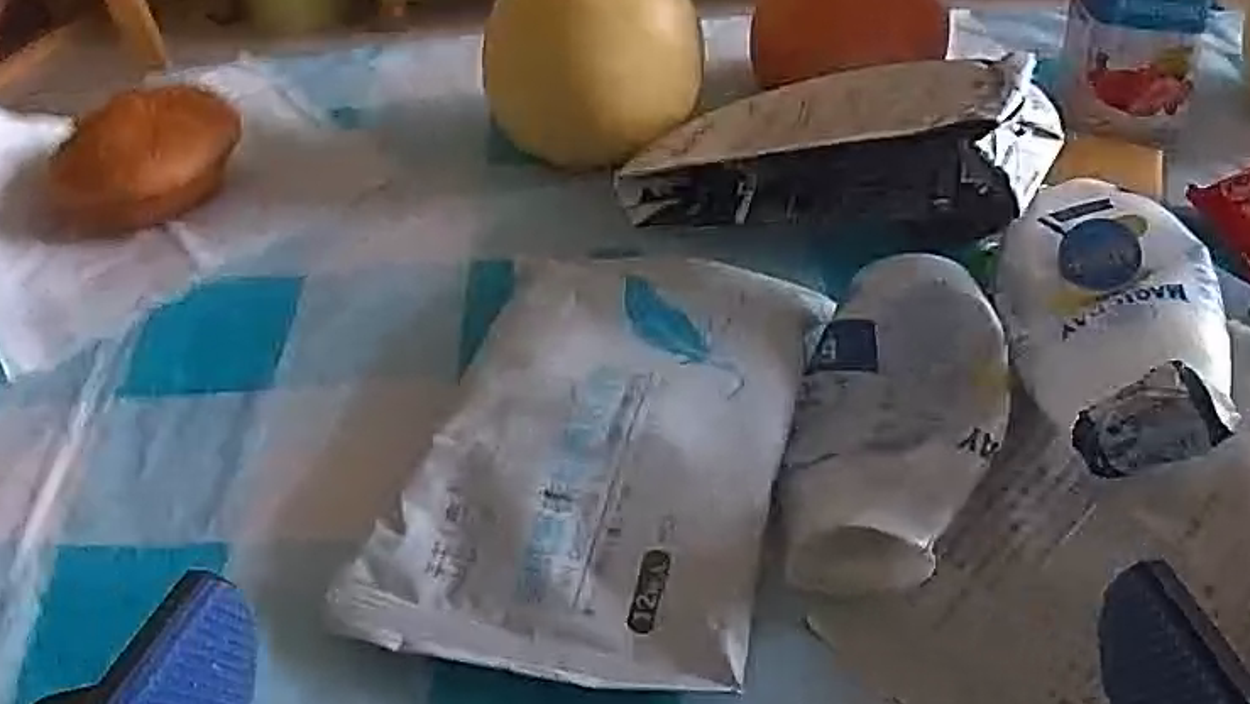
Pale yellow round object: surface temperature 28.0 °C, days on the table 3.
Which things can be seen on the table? There is a white pouch with a blue feather on it, two rounded white items with dark blue logos, a black and silver packet, a brown muffin-like item, a pale yellow round object, an orange round object and a container with a red picture on it.
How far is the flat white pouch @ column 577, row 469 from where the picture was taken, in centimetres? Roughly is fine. 24 centimetres
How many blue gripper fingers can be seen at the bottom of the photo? Two
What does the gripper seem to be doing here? It seems to be reaching over a cluttered table, perhaps to pick something up.
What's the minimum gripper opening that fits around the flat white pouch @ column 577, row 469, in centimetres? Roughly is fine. 8 centimetres
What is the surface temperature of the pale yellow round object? The surface temperature of the pale yellow round object is 28.0 °C.
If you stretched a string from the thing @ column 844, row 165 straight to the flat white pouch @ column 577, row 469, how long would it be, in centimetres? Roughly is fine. 12 centimetres
